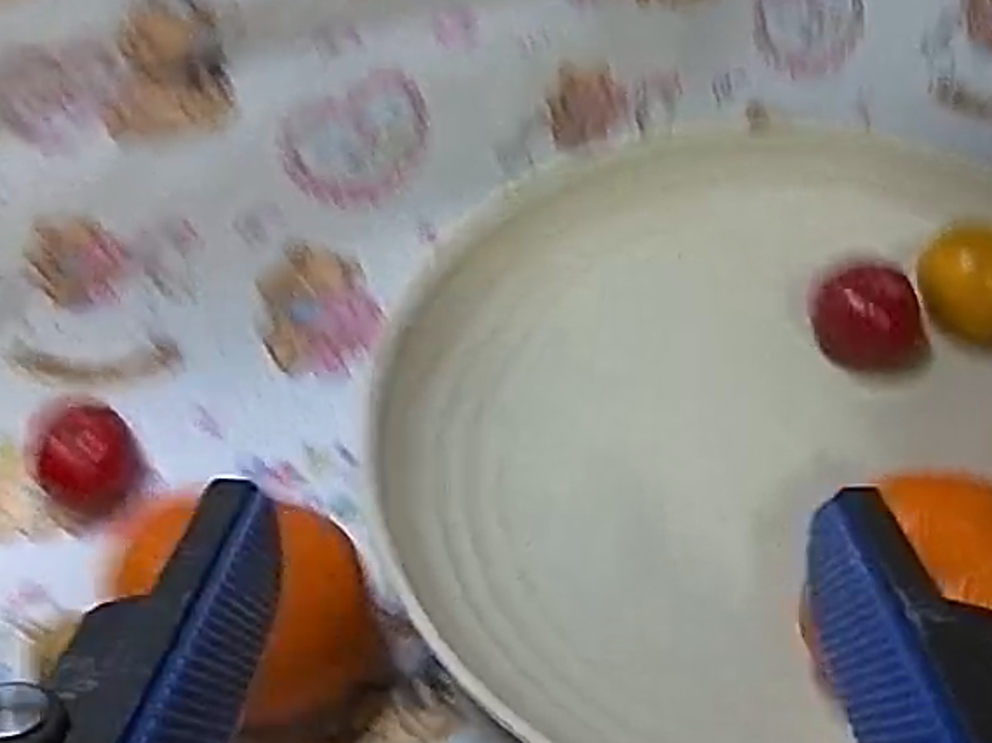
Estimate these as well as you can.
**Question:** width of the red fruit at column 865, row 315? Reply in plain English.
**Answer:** Around 27 millimeters, I'd say.

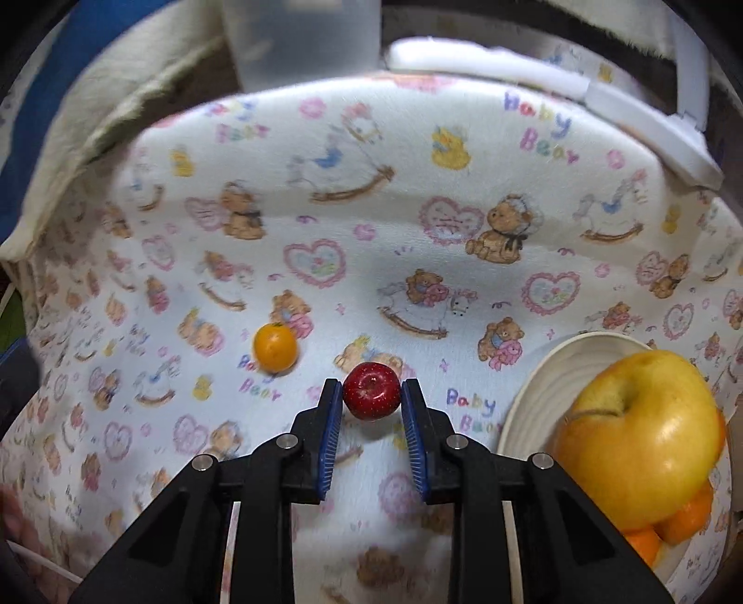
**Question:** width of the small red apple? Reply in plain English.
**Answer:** Around 25 millimeters, I'd say.

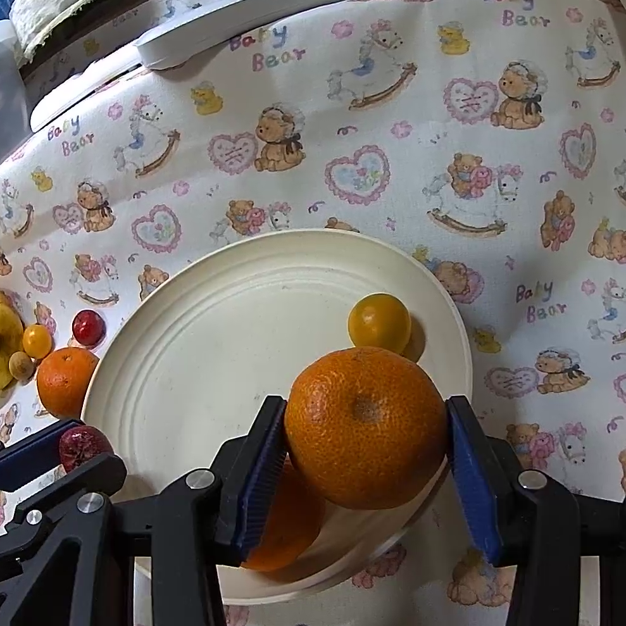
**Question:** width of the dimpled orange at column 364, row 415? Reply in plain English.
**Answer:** Around 45 millimeters, I'd say.

